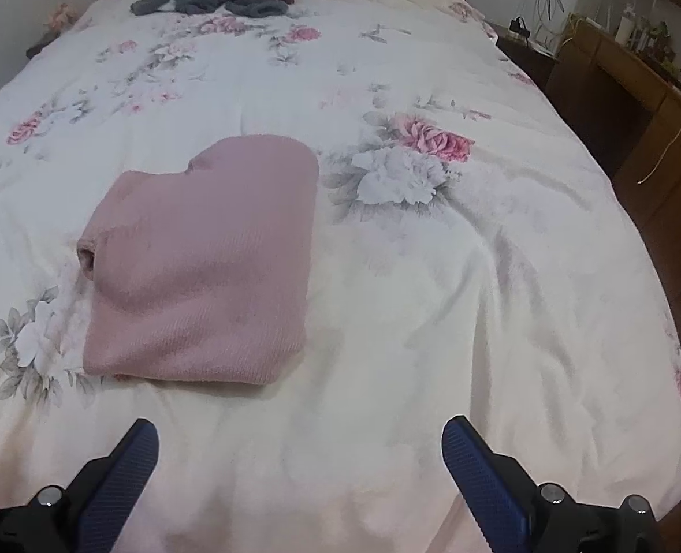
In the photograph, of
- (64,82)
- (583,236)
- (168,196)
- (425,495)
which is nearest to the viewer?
(425,495)

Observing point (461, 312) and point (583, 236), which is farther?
point (583, 236)

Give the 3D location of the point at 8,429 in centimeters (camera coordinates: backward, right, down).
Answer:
(-22.0, -34.1, 15.0)

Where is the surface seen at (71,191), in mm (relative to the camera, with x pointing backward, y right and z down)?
(-412, -394, -141)

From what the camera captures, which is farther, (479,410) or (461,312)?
(461,312)

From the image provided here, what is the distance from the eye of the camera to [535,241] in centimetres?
43.8

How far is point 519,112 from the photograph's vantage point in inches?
26.72

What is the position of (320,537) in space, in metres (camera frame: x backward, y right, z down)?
(-0.239, -0.011, 0.217)

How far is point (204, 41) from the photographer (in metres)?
0.736

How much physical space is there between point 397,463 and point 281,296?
17.8 cm

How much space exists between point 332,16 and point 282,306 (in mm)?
1027

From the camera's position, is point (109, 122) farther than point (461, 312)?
Yes

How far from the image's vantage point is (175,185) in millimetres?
348

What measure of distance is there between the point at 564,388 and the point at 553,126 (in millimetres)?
653

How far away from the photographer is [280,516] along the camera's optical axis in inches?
9.59

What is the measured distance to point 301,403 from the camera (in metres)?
0.300

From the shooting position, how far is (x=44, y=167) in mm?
432

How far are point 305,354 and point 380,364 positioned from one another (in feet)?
0.236

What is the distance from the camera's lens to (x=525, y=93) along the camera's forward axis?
76.8cm

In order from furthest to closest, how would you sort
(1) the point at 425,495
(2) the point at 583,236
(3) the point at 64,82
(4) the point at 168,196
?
(3) the point at 64,82 → (2) the point at 583,236 → (4) the point at 168,196 → (1) the point at 425,495

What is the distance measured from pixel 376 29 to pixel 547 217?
0.758 m

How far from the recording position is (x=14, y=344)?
0.872 ft

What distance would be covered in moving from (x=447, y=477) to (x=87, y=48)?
4.309ft
